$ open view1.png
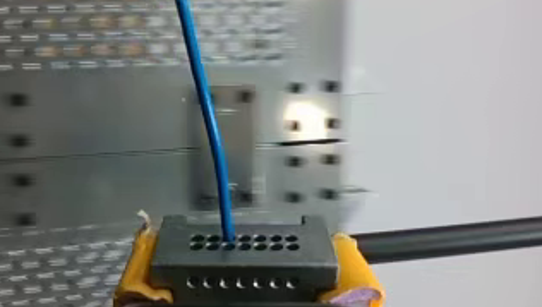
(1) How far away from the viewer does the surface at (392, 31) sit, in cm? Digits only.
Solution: 45.4
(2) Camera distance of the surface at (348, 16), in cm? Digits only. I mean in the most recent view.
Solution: 44.1
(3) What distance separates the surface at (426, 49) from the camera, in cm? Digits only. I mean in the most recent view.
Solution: 46.4
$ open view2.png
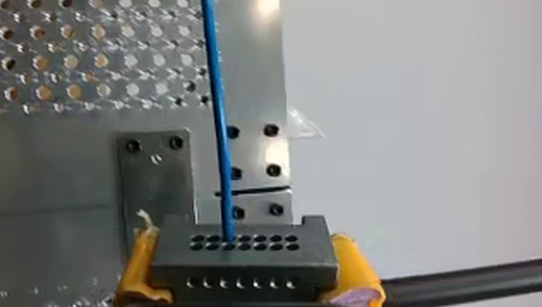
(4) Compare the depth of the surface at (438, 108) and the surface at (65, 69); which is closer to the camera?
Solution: surface at (65, 69)
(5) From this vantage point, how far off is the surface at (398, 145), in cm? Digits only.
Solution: 44.4
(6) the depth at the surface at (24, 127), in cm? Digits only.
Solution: 34.2
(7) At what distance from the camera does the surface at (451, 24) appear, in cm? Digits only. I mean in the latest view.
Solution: 44.8
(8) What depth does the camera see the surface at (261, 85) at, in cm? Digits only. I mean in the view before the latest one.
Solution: 41.4
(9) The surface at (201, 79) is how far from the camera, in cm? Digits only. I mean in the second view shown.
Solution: 37.4
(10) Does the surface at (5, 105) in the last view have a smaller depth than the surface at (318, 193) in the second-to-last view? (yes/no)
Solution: Yes.
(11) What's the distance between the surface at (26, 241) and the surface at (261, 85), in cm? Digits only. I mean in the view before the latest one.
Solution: 22.0
